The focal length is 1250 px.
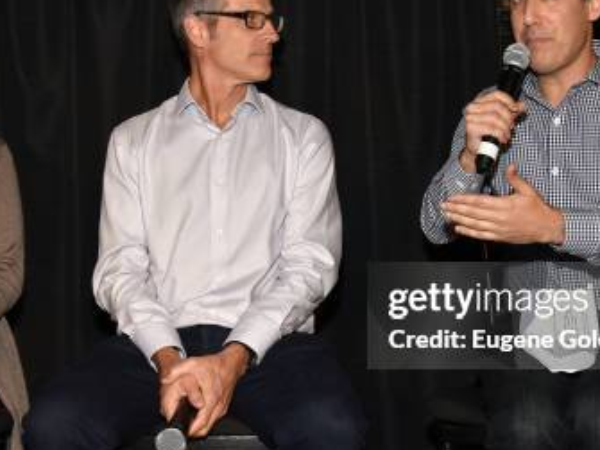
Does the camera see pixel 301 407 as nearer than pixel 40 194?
Yes

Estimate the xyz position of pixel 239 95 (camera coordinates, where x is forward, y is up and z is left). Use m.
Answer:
(3.20, 0.33, 0.16)

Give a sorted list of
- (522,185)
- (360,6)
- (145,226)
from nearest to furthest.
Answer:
1. (522,185)
2. (145,226)
3. (360,6)

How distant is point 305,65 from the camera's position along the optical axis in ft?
12.0

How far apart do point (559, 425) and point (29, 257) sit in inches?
66.3

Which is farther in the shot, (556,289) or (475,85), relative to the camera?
(475,85)

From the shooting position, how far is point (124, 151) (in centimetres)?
311

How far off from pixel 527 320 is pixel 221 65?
0.98 m

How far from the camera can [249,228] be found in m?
3.06

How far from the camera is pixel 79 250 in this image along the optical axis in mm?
3596

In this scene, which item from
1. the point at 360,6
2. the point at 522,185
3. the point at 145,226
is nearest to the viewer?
the point at 522,185

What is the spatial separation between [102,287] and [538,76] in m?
1.14

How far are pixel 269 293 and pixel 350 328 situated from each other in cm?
81

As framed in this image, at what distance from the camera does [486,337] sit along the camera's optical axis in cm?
323

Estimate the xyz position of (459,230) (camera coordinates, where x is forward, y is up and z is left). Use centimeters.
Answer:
(259, -1, -33)

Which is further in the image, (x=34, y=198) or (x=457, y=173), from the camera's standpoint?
(x=34, y=198)

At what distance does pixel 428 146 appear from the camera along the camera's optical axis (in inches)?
145

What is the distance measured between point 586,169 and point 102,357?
1.18 meters

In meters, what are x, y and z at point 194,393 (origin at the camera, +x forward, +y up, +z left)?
(2.65, -0.35, 0.22)

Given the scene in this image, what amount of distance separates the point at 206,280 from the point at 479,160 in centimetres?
88

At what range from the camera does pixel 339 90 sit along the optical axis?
145 inches

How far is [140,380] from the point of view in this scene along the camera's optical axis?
2822 millimetres

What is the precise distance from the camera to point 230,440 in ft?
8.90
